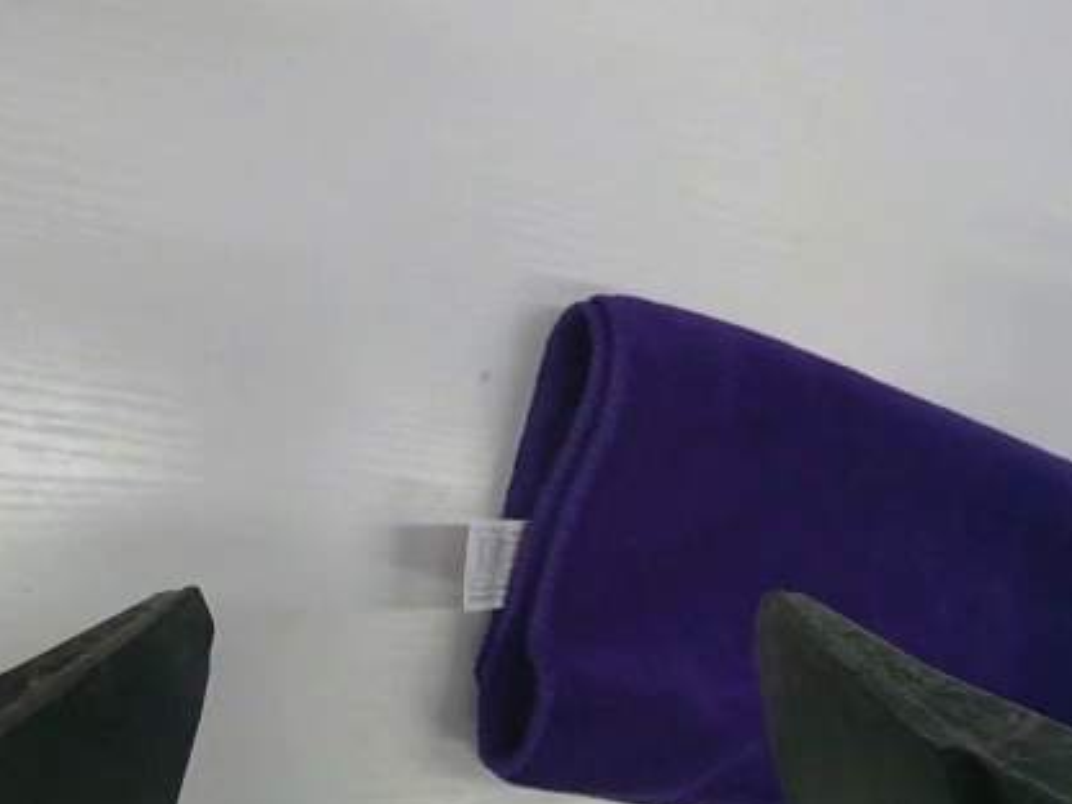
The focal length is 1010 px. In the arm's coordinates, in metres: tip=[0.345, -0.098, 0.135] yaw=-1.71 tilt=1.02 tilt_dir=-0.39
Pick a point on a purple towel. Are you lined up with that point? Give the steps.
Purple towel: at (704, 470)
Where the gripper would land, going straight down: (322, 600)
Offset right in the image ≈ 0.105 m
Offset up in the image ≈ 0.036 m
Image right, in the arm's axes = (cos(yaw), sin(yaw)) = (cos(-1.71), sin(-1.71)) = (-0.139, -0.990)
Image up, in the arm's axes = (-sin(yaw), cos(yaw)) = (0.990, -0.139)
Move = offset right × image right + offset up × image up = 0.105 × (-0.139, -0.990) + 0.036 × (0.990, -0.139) = (0.021, -0.109) m
New position = tip + move = (0.345, -0.098) + (0.021, -0.109) = (0.366, -0.207) m
Length of the move = √(0.021² + (-0.109)²) = 0.111 m
Lined up (within 0.02 m)? 0.111 ≥ 0.02, so no
